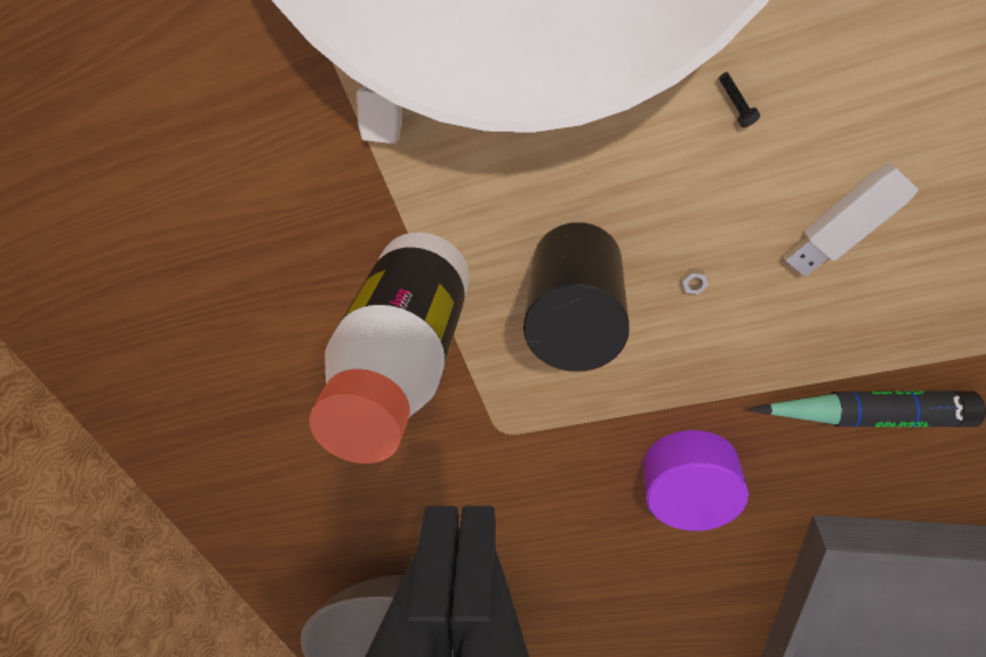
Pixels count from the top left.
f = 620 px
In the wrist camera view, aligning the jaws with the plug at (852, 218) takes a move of 5.6 inches right and 1.0 inches up.
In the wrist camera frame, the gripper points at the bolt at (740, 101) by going up.
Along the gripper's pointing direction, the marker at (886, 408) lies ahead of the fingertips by 5.7 inches.
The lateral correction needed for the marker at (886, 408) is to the right.
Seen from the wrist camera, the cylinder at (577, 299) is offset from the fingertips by 1.4 inches right.
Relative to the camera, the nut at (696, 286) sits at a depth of 10.7 inches.
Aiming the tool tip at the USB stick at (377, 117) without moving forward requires 1.6 inches left and 2.5 inches up.
